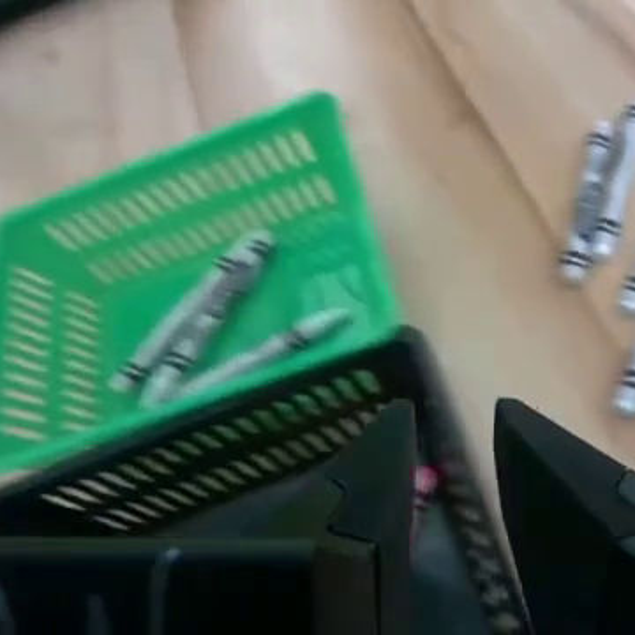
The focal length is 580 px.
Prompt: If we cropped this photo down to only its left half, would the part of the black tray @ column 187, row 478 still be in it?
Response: yes

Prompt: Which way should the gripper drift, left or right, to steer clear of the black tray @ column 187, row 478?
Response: right

